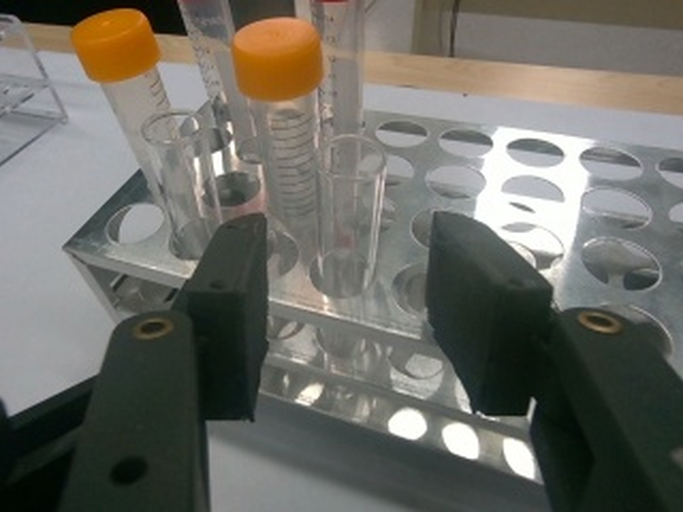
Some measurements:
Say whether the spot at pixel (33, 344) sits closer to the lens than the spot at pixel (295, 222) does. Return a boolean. false
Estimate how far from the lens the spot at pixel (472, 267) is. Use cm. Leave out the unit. 8.3
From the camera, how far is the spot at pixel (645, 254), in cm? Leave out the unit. 12.9
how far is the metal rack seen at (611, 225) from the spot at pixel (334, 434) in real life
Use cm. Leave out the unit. 11.5
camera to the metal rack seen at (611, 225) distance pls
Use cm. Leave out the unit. 13.7
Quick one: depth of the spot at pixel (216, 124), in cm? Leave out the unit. 18.1
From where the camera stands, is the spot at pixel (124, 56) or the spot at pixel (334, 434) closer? spot at pixel (124, 56)
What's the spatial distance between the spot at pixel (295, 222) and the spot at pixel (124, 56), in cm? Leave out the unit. 6.3
